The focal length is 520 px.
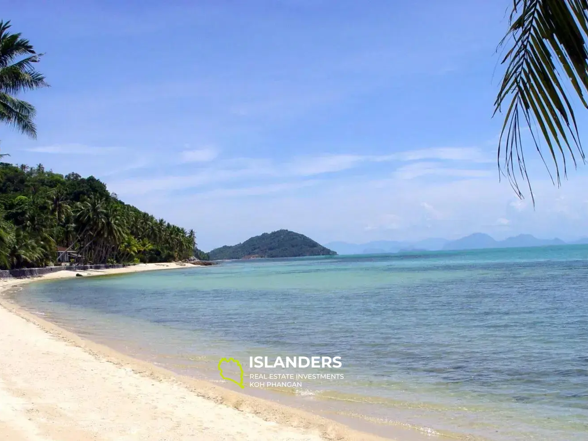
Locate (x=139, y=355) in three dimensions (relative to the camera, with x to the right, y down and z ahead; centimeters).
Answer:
(-379, 332, 1276)

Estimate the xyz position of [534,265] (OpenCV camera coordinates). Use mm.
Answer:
(30136, 5579, 66584)

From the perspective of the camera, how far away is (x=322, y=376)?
419 inches

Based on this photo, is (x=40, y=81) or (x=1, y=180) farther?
(x=1, y=180)

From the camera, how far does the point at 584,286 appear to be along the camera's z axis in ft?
102

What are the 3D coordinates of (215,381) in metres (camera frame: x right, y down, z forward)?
(-1.52, 3.12, 10.14)

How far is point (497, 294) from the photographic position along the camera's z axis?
28554 millimetres

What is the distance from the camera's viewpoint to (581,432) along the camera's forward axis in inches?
292

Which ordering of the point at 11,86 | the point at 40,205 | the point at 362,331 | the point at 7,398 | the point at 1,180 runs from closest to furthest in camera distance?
the point at 7,398
the point at 362,331
the point at 11,86
the point at 1,180
the point at 40,205

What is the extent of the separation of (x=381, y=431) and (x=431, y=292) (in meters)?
25.1

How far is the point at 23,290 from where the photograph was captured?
123 ft

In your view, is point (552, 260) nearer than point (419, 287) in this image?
No

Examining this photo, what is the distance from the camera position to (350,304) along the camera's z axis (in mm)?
25440

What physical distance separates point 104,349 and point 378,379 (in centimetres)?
706

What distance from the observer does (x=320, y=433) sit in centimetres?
708

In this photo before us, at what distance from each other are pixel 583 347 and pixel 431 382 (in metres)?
5.74

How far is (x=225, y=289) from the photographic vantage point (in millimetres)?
39795

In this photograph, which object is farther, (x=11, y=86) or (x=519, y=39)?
(x=11, y=86)

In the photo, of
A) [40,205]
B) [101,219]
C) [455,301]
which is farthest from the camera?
[101,219]

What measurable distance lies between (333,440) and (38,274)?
58676mm

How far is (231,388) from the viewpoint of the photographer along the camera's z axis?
961 centimetres

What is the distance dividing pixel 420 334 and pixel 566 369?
16.6ft

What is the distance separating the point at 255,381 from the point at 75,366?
11.7 ft
